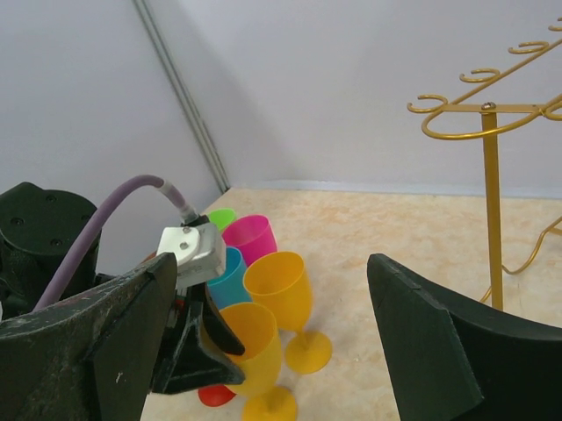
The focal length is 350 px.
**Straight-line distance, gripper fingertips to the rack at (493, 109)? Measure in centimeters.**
Approximately 22.4 centimetres

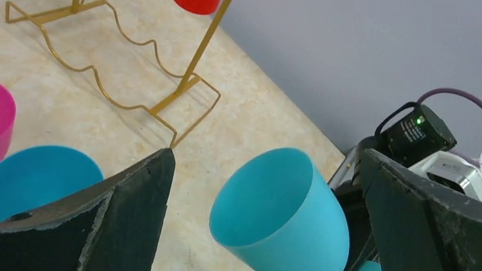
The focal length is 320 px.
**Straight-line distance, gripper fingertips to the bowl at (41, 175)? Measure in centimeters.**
Approximately 25.5 centimetres

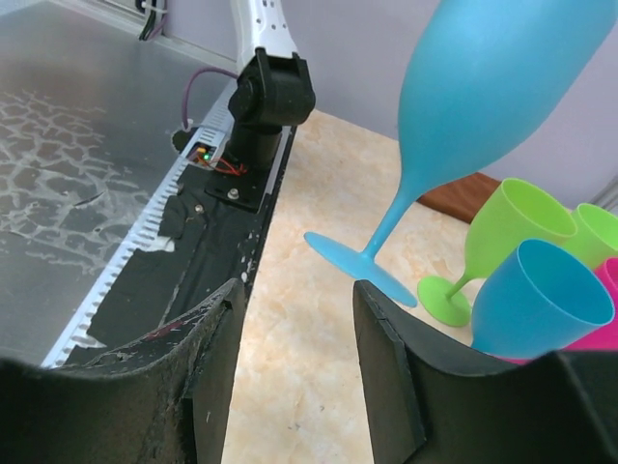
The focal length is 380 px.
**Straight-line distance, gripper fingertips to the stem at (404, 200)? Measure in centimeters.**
Approximately 9.4 centimetres

